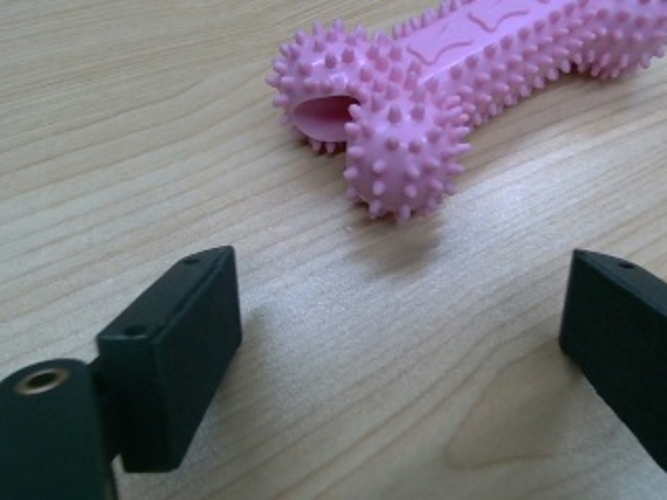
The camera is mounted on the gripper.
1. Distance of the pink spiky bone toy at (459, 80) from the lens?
4.3 inches.
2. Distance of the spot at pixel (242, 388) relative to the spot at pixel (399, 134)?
2.6 inches.
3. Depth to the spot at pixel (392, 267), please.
4.5 inches.
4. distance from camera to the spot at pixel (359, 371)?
4.0 inches.
